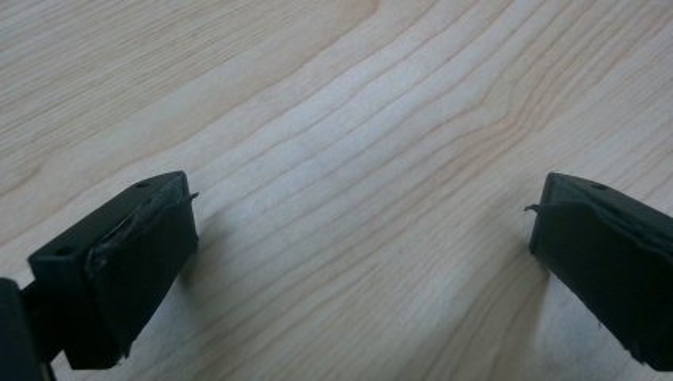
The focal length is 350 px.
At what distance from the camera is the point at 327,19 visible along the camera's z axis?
129 millimetres

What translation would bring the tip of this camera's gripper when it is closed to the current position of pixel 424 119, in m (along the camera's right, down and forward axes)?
(0.019, -0.025, 0.000)

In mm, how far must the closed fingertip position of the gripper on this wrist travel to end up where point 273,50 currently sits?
62

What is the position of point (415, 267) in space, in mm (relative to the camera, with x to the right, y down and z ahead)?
(21, 21, 94)

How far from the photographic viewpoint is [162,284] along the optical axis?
0.235 ft

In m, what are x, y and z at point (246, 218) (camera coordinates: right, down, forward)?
(-0.026, 0.008, 0.099)

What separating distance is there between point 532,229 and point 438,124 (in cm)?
4.2

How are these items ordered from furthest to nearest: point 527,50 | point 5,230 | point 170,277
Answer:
point 527,50, point 5,230, point 170,277

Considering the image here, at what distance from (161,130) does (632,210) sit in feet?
0.402

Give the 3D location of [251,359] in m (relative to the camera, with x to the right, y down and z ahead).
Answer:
(-0.021, 0.042, 0.086)

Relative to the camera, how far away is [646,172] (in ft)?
0.349

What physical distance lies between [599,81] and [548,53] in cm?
2.0

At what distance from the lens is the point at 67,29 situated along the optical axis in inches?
4.93

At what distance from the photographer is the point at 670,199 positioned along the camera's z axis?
0.103 metres

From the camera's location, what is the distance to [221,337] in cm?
8.7

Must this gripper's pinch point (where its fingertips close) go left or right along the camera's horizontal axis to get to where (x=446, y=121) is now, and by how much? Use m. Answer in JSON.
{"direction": "right", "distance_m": 0.026}

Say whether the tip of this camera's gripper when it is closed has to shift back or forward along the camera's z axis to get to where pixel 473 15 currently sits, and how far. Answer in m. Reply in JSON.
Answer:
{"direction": "forward", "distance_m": 0.019}

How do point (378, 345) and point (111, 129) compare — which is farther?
point (111, 129)

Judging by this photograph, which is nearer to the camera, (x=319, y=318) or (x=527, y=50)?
(x=319, y=318)

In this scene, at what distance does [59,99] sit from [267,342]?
105 millimetres

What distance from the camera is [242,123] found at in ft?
0.364

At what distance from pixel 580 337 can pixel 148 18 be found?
17.3 centimetres

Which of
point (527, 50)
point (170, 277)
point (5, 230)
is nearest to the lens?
point (170, 277)

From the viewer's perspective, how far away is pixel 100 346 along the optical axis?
2.24 inches

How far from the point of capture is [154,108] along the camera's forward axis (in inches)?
4.44
